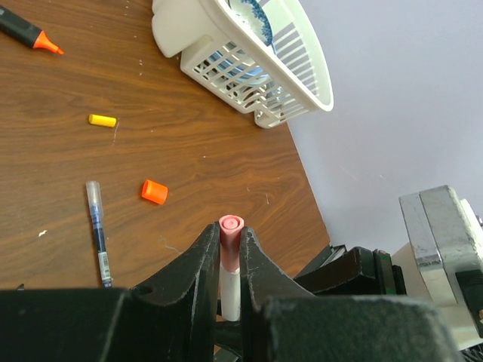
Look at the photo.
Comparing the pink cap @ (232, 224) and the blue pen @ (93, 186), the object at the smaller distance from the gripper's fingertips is the pink cap.
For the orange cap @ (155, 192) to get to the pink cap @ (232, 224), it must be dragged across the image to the right.
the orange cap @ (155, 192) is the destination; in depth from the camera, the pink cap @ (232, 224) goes farther
